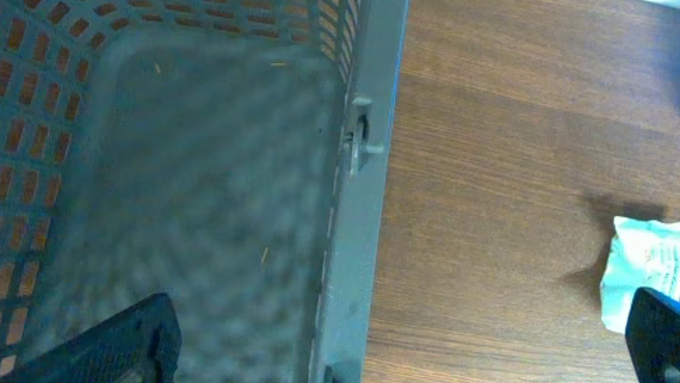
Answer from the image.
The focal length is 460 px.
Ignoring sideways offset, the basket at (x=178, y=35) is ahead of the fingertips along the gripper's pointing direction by 37.6 centimeters.
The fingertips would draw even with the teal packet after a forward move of 28.6 centimeters.
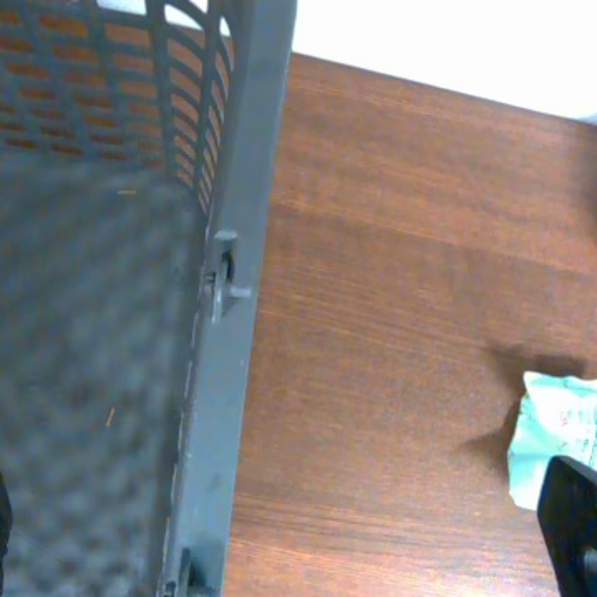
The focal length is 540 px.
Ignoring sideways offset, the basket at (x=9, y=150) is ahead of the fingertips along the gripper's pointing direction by 37.5 centimeters.
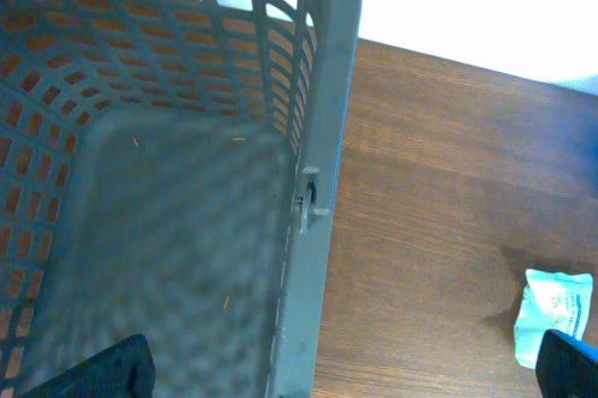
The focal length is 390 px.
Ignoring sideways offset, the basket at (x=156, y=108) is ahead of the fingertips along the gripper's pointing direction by 37.5 centimeters.
